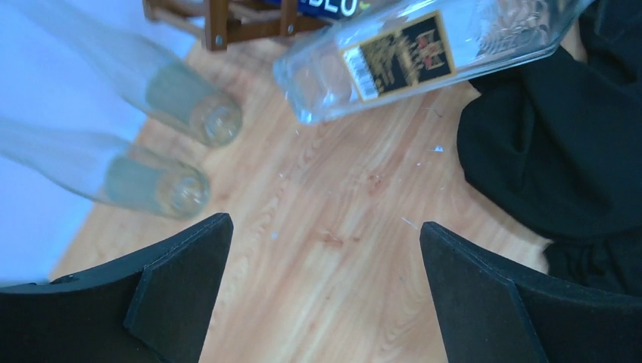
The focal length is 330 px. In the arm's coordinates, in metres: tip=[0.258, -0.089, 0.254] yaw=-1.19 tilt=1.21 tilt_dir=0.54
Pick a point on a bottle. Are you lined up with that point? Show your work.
Bottle: at (150, 76)
Spot straight below the gripper: (411, 262)
Offset right in the image ~ -0.251 m
Offset up in the image ~ 0.196 m
Image right, in the arm's axes = (cos(yaw), sin(yaw)) = (cos(-1.19), sin(-1.19)) = (0.372, -0.928)
Image up, in the arm's axes = (-sin(yaw), cos(yaw)) = (0.928, 0.372)
Move = offset right * image right + offset up * image up = -0.251 * (0.372, -0.928) + 0.196 * (0.928, 0.372) = (0.089, 0.306) m
Goal = tip + move = (0.258, -0.089) + (0.089, 0.306) = (0.347, 0.217) m
Distance to move = sqrt(0.089**2 + 0.306**2) = 0.319 m
Lined up (within 0.02 m)? 0.319 >= 0.02, so no
